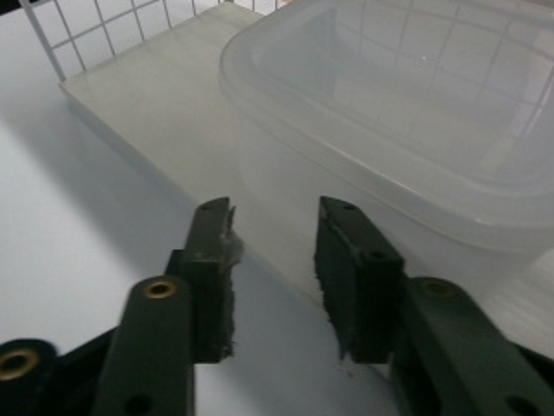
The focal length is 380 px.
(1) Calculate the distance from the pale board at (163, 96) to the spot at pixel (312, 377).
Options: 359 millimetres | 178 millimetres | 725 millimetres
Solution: 178 millimetres
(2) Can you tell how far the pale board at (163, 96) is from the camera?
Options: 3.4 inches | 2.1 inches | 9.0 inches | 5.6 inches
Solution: 9.0 inches
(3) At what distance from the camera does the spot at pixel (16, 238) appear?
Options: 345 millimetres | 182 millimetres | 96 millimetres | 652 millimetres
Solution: 182 millimetres
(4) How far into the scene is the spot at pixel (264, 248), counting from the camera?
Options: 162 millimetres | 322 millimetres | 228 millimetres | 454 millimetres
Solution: 162 millimetres
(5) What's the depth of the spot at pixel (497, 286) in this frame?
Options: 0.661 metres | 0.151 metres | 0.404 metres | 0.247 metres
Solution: 0.151 metres
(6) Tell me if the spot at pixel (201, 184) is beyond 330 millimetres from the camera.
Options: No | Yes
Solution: No
